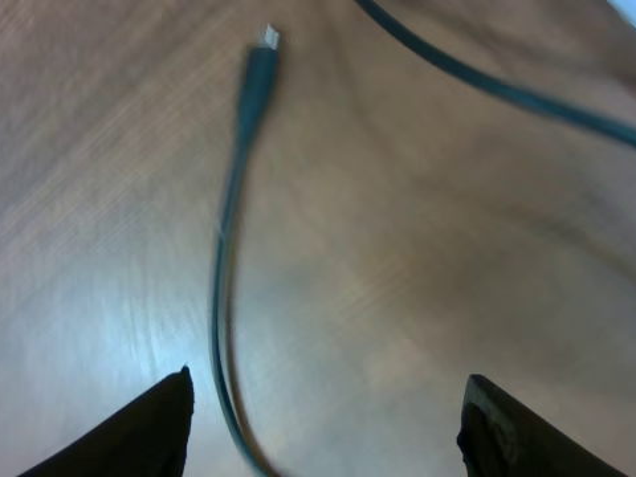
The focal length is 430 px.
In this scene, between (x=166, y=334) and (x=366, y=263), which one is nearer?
(x=366, y=263)

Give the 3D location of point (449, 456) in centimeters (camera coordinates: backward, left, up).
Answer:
(-14.5, -4.5, -7.5)

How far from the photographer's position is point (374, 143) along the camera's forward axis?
5.85 inches

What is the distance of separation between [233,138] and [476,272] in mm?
99

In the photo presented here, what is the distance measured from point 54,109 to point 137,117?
0.04 meters

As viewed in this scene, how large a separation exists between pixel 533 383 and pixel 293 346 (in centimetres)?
8.2

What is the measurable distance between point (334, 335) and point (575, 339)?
0.258 ft

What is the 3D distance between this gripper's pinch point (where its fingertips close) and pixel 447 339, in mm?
65

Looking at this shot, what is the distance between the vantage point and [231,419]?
166 millimetres

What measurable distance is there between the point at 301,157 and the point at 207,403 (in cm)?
10.2

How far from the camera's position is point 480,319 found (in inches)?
5.57

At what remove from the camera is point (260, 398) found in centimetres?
16.2

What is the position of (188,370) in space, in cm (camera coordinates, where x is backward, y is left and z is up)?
(-16.9, 5.1, -5.2)

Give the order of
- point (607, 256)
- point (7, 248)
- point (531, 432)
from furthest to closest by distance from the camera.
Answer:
point (7, 248)
point (607, 256)
point (531, 432)

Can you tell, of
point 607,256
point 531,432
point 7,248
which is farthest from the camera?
point 7,248

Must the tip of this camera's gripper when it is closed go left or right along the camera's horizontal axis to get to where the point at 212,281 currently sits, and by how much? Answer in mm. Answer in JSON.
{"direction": "left", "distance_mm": 42}

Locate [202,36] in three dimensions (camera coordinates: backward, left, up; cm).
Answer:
(-16.4, 4.4, 7.7)

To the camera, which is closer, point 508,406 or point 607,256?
point 508,406

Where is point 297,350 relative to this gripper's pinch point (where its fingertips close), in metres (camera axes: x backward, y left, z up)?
(-0.063, 0.009, -0.006)

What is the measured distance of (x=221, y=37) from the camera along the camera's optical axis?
16.2cm

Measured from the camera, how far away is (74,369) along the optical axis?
184mm

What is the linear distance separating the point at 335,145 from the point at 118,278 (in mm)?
104

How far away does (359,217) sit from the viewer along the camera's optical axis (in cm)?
15.1

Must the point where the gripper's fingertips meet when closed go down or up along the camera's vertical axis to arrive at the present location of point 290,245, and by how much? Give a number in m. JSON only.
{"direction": "up", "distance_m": 0.032}

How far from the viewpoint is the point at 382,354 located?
0.15 metres

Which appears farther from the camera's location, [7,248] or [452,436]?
[7,248]

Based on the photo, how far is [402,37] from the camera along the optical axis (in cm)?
14.5
